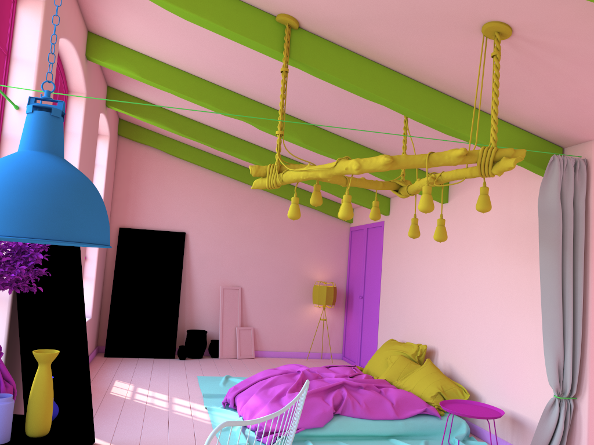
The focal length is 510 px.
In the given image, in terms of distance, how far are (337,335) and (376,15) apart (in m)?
7.28

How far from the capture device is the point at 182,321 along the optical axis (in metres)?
9.29

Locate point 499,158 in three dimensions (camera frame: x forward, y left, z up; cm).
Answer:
(323, -127, 44)

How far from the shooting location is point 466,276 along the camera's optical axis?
19.8 ft

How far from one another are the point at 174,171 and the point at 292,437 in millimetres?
7932

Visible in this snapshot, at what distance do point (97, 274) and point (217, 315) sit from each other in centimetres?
232

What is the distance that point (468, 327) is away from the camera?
19.4 ft

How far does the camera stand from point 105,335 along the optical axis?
353 inches

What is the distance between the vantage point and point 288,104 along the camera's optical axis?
5854 millimetres

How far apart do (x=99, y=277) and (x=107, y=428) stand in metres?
3.85

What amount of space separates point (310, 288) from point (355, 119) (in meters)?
4.88

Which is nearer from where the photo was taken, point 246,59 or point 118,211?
point 246,59

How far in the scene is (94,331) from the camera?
843cm

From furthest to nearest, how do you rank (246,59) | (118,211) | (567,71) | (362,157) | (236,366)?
(118,211), (236,366), (362,157), (246,59), (567,71)

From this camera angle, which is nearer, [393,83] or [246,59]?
[393,83]

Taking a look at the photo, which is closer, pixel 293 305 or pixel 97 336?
pixel 97 336

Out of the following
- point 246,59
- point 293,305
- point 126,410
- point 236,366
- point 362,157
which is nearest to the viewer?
point 246,59

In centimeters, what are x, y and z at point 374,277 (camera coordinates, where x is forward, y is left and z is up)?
(879, -132, -85)

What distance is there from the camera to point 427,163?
3.31m

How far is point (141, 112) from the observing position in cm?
753

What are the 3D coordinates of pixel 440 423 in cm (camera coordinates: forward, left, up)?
(542, -151, -206)

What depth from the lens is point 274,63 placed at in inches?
194

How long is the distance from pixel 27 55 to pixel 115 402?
3879mm
